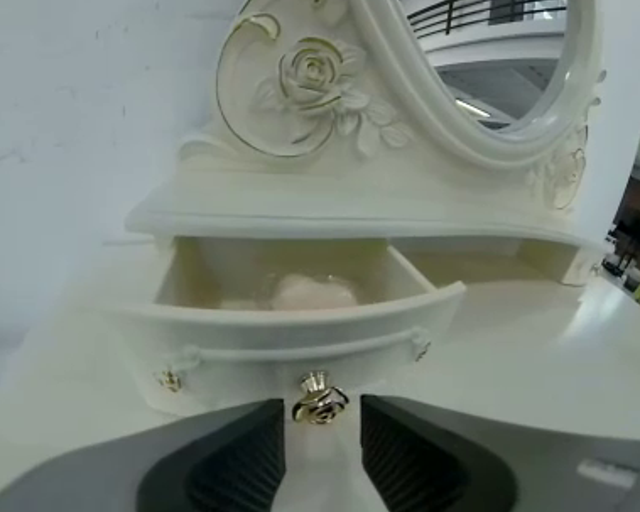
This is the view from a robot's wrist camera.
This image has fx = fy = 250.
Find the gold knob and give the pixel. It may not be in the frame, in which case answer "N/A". (x=320, y=399)
